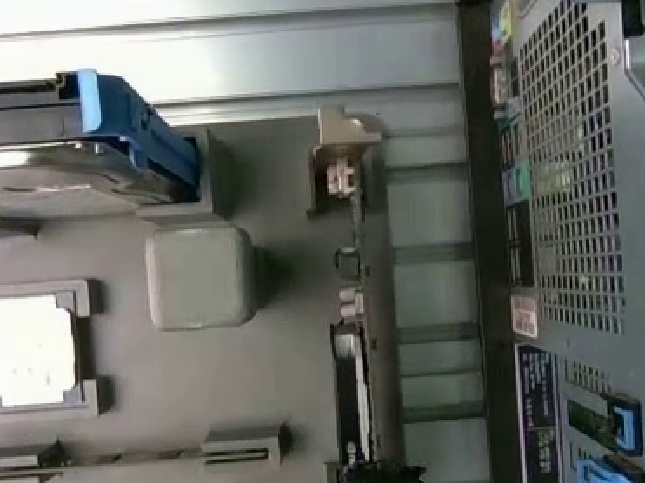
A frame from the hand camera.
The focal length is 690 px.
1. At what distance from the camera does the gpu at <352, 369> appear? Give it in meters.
Approximately 0.259 m.
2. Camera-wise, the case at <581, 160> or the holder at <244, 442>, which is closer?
The case, I think.
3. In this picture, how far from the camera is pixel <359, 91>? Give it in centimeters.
Its depth is about 34.5 cm.
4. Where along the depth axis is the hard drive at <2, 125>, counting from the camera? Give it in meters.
The depth is 0.188 m.
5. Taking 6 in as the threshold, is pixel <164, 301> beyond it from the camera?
Yes.
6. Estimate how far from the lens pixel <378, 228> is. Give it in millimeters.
Maybe 339 mm.
